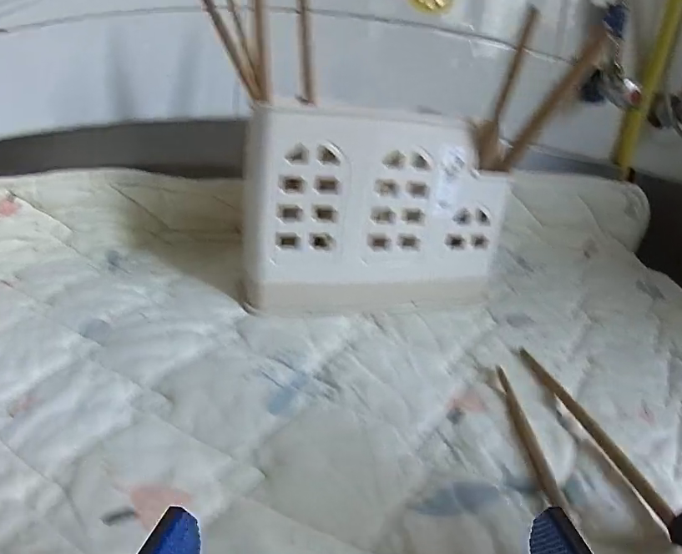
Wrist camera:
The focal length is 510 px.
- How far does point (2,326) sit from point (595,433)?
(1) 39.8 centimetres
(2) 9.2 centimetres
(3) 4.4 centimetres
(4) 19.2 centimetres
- (1)
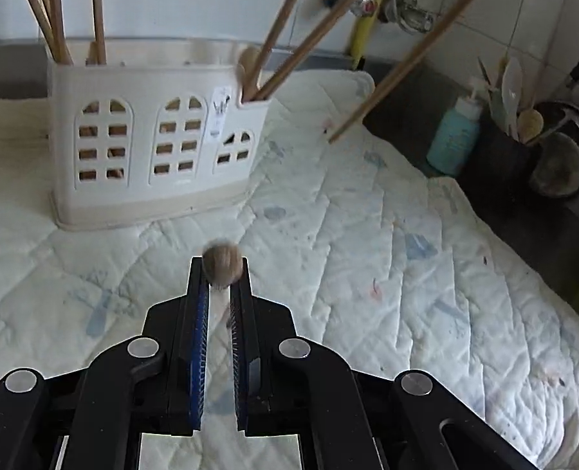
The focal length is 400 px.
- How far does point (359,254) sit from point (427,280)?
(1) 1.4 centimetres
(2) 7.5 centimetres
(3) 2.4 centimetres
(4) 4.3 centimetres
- (2)
